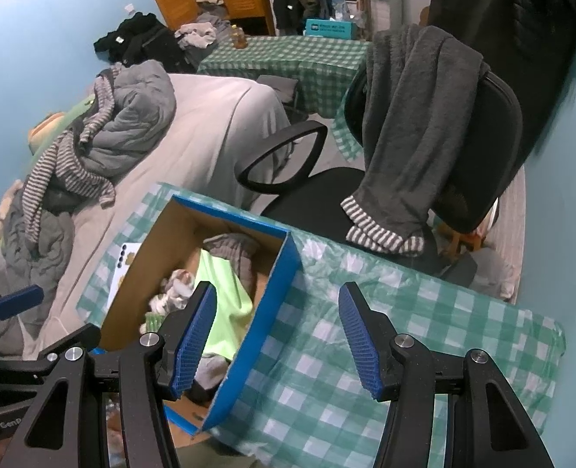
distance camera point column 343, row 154 Approximately 1.42 m.
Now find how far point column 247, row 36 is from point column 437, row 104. Approximately 2.07 m.
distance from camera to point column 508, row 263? Approximately 0.63 m.
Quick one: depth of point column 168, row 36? Approximately 1.47 m.
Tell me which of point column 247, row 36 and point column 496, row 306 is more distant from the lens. Point column 247, row 36.
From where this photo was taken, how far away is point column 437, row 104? Approximately 0.45 m.
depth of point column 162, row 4 Approximately 1.51 m.
